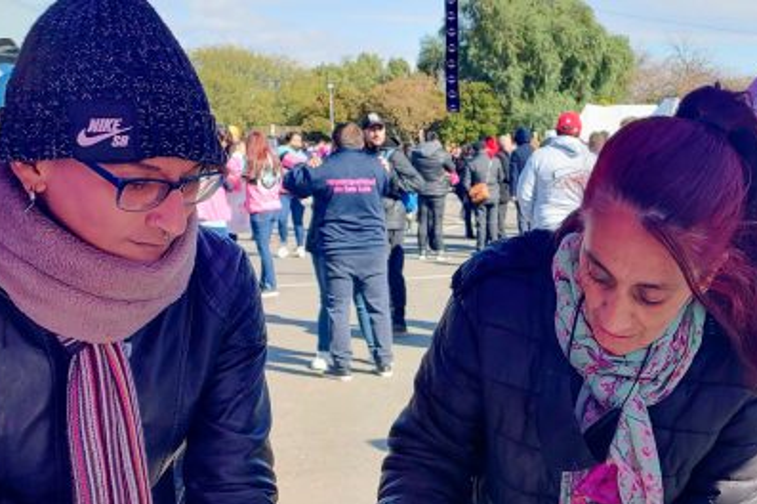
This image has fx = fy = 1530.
The camera is separated from the woman with burgundy hair at (599, 426) by 1.71 m.
Looking through the camera, the black leather jacket at (16, 462) is about 1.54 m away.
The distance from the camera to the floral patterned scarf at (616, 485) is 1.68 m.
